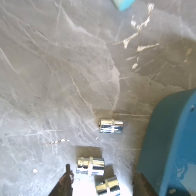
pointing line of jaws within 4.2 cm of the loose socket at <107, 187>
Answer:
No
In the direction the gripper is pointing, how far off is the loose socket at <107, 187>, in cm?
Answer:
2.9 cm
